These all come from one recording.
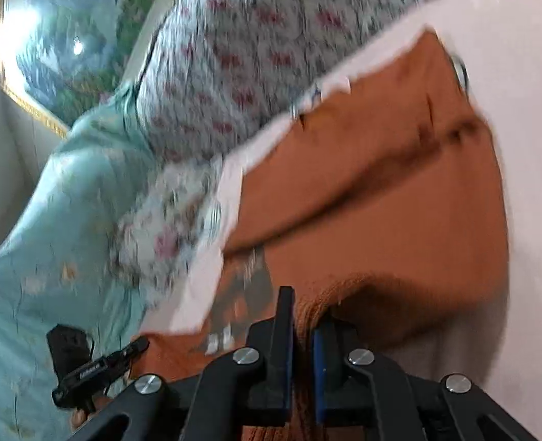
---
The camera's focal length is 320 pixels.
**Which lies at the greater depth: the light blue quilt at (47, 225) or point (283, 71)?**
Probably the light blue quilt at (47, 225).

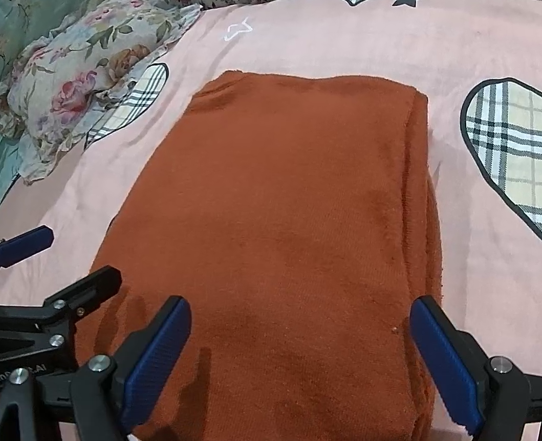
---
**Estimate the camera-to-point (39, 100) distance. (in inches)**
It's about 16 inches away.

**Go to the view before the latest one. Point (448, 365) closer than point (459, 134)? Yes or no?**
yes

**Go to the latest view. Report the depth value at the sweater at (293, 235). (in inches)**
The camera is 6 inches from the sweater at (293, 235).

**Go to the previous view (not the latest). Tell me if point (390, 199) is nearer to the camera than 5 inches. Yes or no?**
no

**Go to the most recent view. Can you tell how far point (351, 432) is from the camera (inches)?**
It's 4 inches away.

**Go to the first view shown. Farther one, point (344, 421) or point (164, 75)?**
My answer is point (164, 75).

